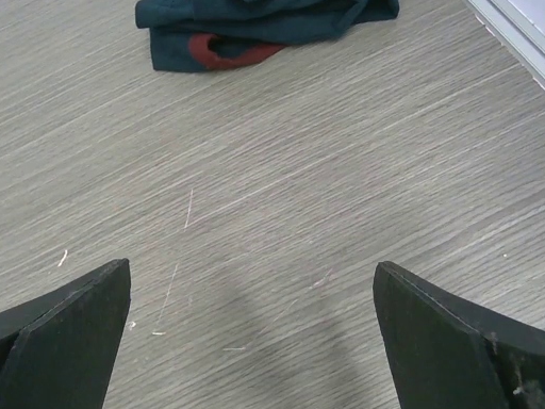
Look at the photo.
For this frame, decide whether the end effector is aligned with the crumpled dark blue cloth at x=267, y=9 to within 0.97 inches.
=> yes
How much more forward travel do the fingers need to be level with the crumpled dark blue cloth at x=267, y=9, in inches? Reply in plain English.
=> Projected onto the approach axis, the distance from the fingertips to the crumpled dark blue cloth at x=267, y=9 comes to 7.9 inches.
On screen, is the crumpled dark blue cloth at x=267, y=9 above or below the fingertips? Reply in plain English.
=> The crumpled dark blue cloth at x=267, y=9 appears above the fingertips in the camera image.
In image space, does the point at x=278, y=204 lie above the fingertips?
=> Yes.
